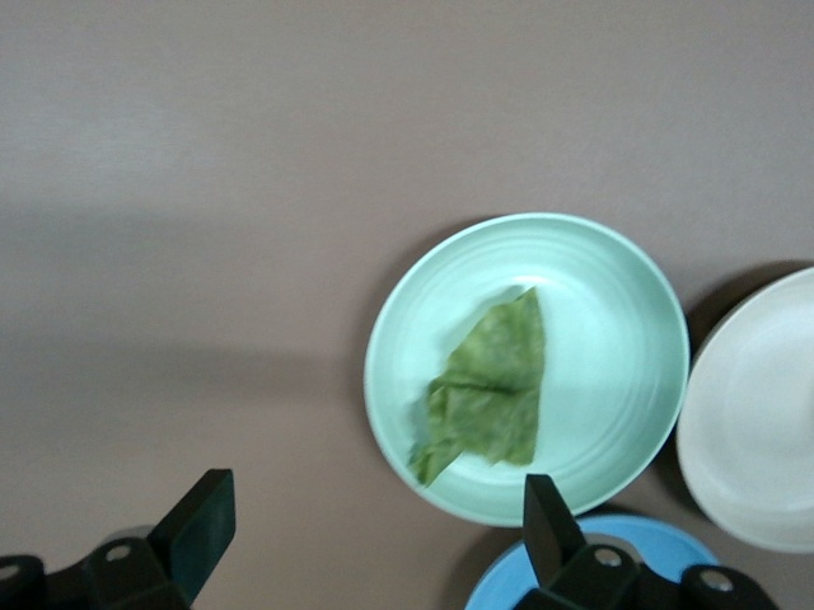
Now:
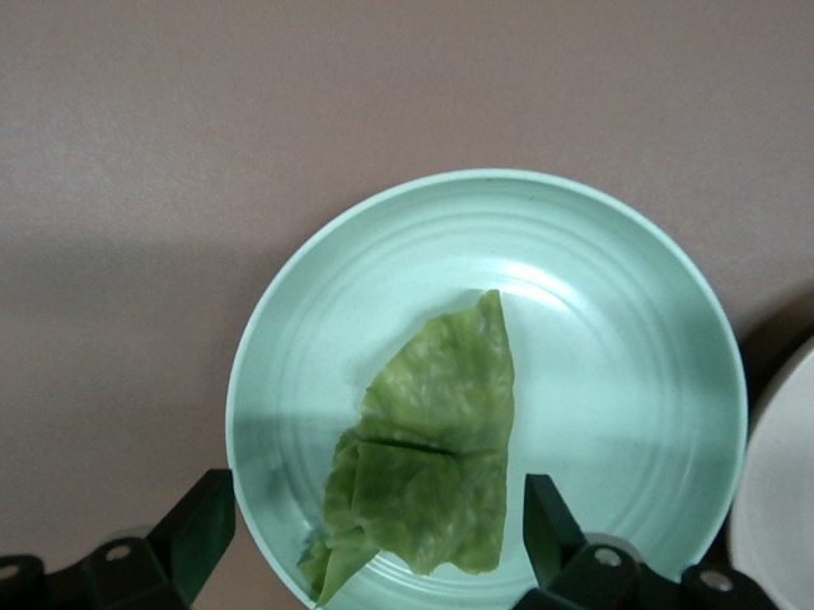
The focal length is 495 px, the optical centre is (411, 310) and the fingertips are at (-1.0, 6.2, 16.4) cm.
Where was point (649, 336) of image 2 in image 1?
[629, 313]
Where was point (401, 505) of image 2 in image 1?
[475, 424]
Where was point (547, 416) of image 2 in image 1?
[564, 365]
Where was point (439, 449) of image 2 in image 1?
[498, 388]
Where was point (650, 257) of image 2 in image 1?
[630, 264]
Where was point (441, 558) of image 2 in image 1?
[500, 456]
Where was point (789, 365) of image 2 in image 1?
[715, 329]
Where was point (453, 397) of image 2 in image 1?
[507, 355]
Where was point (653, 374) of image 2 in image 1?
[631, 337]
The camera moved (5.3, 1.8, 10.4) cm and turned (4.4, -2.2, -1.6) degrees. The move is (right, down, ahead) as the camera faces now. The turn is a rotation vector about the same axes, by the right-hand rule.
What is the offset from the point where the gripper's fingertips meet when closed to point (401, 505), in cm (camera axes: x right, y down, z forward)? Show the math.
Same point in image 1: (475, 424)
Lens distortion: small
With the camera's turn undone = (475, 424) rotated by (-4.4, 2.2, 1.6) degrees = (492, 468)
Shift in x = 492 − 401 = 91 px
Pixels from centre = 492 − 411 = 81 px
Depth = (focal length × move right − pixels from centre × move ahead) ÷ shift = (495 × 5.3 − 81 × 10.4) ÷ 91 = (2623.5 − 842.4) ÷ 91 = 1781.1 ÷ 91 = 19.6 cm
Right of the camera = (x − centre x) × depth ÷ focal length = (401 − 411) × 19.6 ÷ 495 = -0.4 cm
Down from the camera = (y − centre y) × depth ÷ focal length = (505 − 310) × 19.6 ÷ 495 = 7.7 cm
From the fingertips = (right, down, depth) − fingertips = (-0.4, 7.7, 19.6) − (-1.0, 6.2, 16.4) = (0.6, 1.5, 3.2) cm
Is that point where the fingertips would close? no
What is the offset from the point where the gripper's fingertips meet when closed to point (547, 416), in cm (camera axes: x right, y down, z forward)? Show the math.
Same point in image 1: (564, 365)
Lens distortion: small
With the camera's turn undone = (564, 365) rotated by (-4.4, 2.2, 1.6) degrees = (585, 410)
Shift in x = 585 − 547 = 38 px
Pixels from centre = 585 − 411 = 174 px
Depth = (focal length × move right − pixels from centre × move ahead) ÷ shift = (495 × 5.3 − 174 × 10.4) ÷ 38 = (2623.5 − 1809.6) ÷ 38 = 813.9 ÷ 38 = 21.4 cm
Right of the camera = (x − centre x) × depth ÷ focal length = (547 − 411) × 21.4 ÷ 495 = 5.9 cm
Down from the camera = (y − centre y) × depth ÷ focal length = (416 − 310) × 21.4 ÷ 495 = 4.6 cm
From the fingertips = (right, down, depth) − fingertips = (5.9, 4.6, 21.4) − (-1.0, 6.2, 16.4) = (6.9, -1.6, 5.0) cm
Is that point where the fingertips would close? no
